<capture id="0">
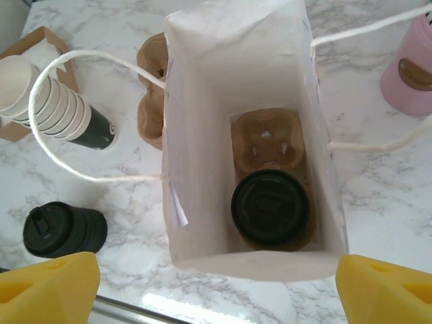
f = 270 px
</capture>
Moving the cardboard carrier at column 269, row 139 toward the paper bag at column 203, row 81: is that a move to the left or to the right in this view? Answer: left
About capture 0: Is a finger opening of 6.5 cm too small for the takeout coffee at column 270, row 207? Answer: yes
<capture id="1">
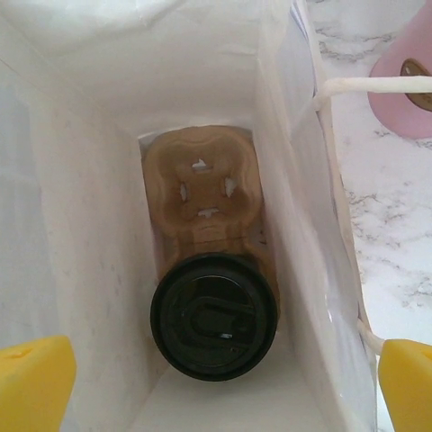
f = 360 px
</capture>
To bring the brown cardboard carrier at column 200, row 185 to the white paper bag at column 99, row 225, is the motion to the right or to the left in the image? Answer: left
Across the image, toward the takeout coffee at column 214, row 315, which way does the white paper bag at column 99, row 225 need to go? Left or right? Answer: right
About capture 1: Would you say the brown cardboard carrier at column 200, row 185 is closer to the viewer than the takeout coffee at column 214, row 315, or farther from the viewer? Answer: farther
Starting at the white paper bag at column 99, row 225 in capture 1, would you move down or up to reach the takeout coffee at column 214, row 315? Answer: down
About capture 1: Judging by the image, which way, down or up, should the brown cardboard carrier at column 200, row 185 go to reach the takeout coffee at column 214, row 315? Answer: down
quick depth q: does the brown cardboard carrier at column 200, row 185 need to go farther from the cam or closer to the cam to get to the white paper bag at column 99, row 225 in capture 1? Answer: closer
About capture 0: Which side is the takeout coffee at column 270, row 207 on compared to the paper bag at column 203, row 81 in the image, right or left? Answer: right
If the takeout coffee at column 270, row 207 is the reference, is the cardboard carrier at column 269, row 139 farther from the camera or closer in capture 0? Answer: farther
